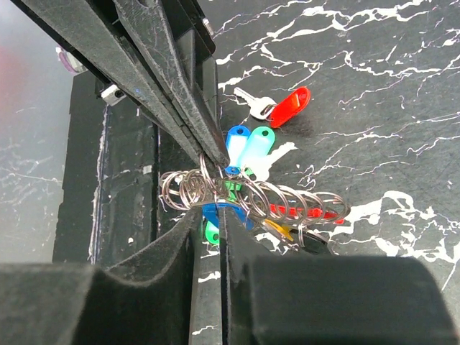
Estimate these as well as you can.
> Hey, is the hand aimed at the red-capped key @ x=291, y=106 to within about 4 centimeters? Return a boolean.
false
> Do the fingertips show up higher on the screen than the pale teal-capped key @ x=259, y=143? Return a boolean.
false
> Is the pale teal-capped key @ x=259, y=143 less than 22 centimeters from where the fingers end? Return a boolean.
true
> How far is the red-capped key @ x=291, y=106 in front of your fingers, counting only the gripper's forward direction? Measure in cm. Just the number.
14
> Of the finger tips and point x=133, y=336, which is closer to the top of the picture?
the finger tips
